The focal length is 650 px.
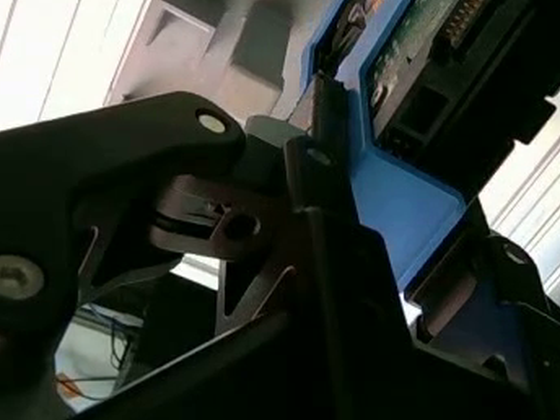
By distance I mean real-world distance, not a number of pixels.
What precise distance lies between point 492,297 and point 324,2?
1.161 feet

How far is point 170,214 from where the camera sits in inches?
4.20

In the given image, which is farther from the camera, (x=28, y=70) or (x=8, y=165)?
(x=28, y=70)

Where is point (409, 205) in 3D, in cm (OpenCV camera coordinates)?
(2.7, -0.1, 13.1)

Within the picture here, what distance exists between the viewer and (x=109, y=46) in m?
0.465

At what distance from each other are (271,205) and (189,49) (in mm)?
365

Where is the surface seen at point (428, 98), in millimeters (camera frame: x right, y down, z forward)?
(30, -22, 127)

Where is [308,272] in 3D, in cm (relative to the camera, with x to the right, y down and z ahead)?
(0.4, 0.8, 8.8)

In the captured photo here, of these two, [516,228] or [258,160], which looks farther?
[516,228]

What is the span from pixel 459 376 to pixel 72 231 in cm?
5.4

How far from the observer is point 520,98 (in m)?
0.123

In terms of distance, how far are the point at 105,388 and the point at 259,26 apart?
142.8cm

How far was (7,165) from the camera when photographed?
0.084m

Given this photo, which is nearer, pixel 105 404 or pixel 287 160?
pixel 105 404

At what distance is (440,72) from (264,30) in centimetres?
29.1

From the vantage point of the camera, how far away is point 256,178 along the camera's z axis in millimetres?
111

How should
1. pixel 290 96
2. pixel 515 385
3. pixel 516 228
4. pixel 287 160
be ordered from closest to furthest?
pixel 515 385, pixel 287 160, pixel 290 96, pixel 516 228

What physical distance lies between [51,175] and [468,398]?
0.203ft

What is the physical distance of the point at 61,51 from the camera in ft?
1.539

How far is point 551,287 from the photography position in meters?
0.554

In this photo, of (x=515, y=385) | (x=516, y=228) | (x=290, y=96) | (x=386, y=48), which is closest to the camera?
(x=515, y=385)

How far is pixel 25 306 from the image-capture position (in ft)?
0.226

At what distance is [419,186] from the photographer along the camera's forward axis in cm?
12.8
